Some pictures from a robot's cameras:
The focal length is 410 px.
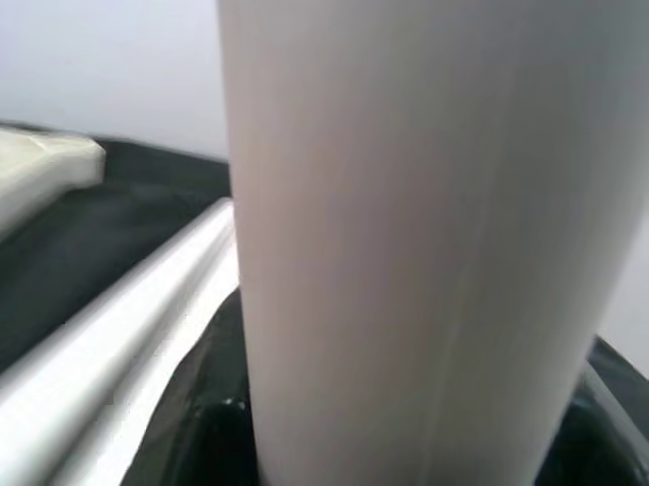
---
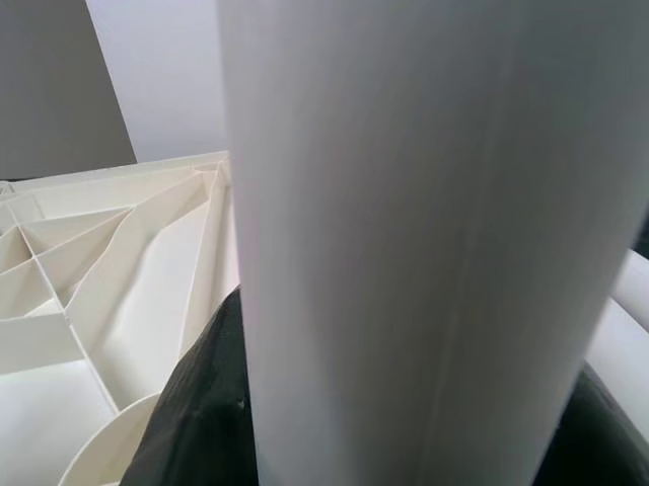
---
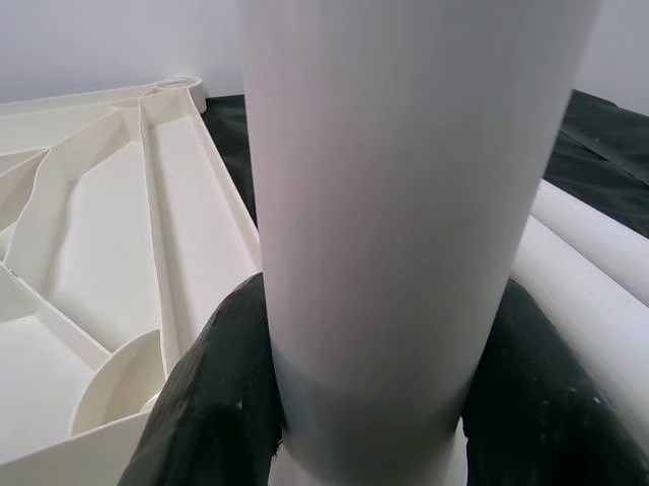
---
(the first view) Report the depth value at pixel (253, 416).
60 mm
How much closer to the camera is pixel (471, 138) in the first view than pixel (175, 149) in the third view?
295 mm
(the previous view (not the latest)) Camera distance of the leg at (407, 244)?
45 mm
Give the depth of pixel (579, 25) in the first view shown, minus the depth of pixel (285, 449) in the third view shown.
-36 mm
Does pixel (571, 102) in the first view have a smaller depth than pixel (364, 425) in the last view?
yes
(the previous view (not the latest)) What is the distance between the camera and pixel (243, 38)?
44 mm
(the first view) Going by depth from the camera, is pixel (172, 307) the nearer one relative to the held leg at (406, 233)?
no
